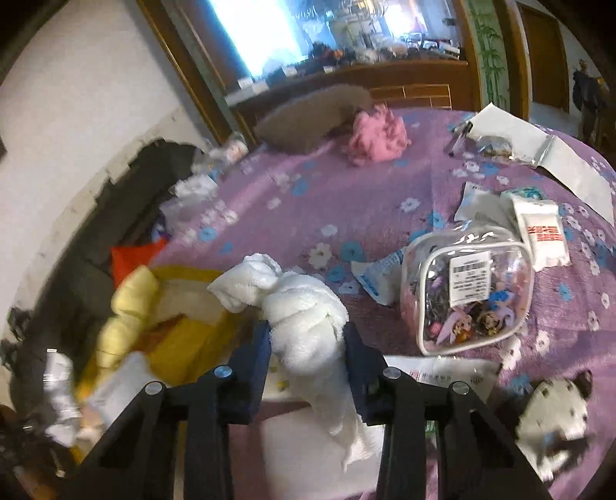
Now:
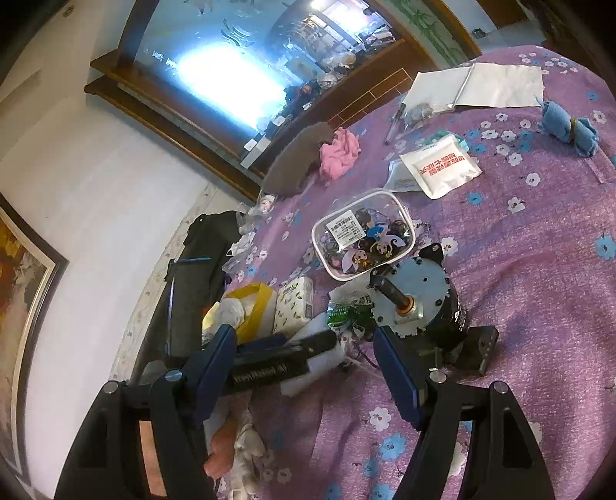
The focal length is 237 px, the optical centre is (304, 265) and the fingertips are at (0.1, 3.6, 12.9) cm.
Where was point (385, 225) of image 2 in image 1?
[512, 293]
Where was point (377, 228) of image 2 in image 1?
[502, 294]
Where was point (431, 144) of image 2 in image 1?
[536, 200]
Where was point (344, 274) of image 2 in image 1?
[436, 345]
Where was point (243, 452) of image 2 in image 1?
out of view
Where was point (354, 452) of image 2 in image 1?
out of view
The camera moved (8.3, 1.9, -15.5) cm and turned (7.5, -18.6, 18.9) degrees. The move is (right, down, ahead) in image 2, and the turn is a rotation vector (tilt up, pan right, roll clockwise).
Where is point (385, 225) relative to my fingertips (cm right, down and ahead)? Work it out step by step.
Same point in image 1: (512, 293)
Lens distortion: too large to triangulate
Depth by eye ≈ 21.3 cm
Right of the camera ≈ 7.7 cm
Down from the camera ≈ -3.9 cm
Offset = (right, down, depth) - fingertips = (7.7, -3.9, 21.3) - (0.1, 3.6, 12.9) = (7.6, -7.5, 8.4) cm
Between the fingers? no
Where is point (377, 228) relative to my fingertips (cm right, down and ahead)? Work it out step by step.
Same point in image 1: (502, 294)
Lens distortion: too large to triangulate
Depth by eye ≈ 21.7 cm
Right of the camera ≈ 7.0 cm
Down from the camera ≈ -3.5 cm
Offset = (right, down, depth) - fingertips = (7.0, -3.5, 21.7) - (0.1, 3.6, 12.9) = (6.9, -7.1, 8.8) cm
Between the fingers? no
